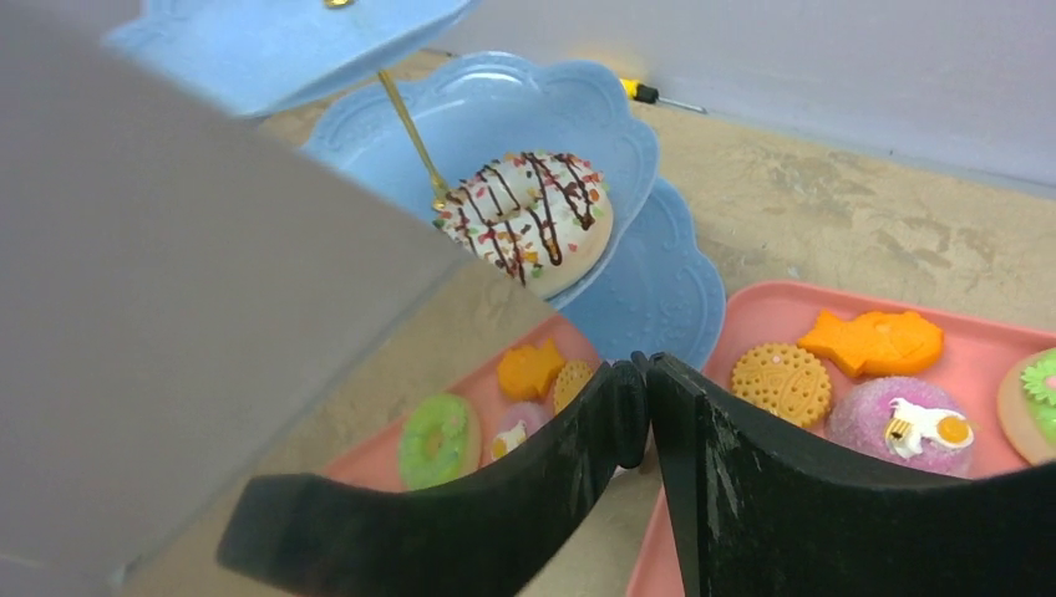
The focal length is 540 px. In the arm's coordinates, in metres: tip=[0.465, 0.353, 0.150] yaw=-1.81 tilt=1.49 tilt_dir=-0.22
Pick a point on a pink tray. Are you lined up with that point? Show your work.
Pink tray: at (771, 311)
Spot straight below the gripper: (601, 495)
Gap right in the image ≈ 0.100 m
Gap up in the image ≈ 0.094 m
Image right, in the arm's axes = (cos(yaw), sin(yaw)) = (cos(-1.81), sin(-1.81)) = (-0.237, -0.972)
Image up, in the arm's axes = (-sin(yaw), cos(yaw)) = (0.972, -0.237)
Move = gap right × image right + gap up × image up = 0.100 × (-0.237, -0.972) + 0.094 × (0.972, -0.237) = (0.068, -0.119) m
Target = tip + move = (0.465, 0.353) + (0.068, -0.119) = (0.533, 0.234) m
Length of the move = √(0.068² + (-0.119)²) = 0.137 m
Lined up (within 0.02 m)? 0.137 ≥ 0.02, so no
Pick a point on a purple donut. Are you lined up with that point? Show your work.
Purple donut: at (856, 425)
Spot straight below the gripper: (601, 495)
Gap right in the image ≈ 0.115 m
Gap up in the image ≈ 0.017 m
Image right, in the arm's axes = (cos(yaw), sin(yaw)) = (cos(-1.81), sin(-1.81)) = (-0.237, -0.972)
Image up, in the arm's axes = (-sin(yaw), cos(yaw)) = (0.972, -0.237)
Move = gap right × image right + gap up × image up = 0.115 × (-0.237, -0.972) + 0.017 × (0.972, -0.237) = (-0.011, -0.116) m
Target = tip + move = (0.465, 0.353) + (-0.011, -0.116) = (0.454, 0.237) m
Length of the move = √((-0.011)² + (-0.116)²) = 0.117 m
Lined up (within 0.02 m)? 0.117 ≥ 0.02, so no
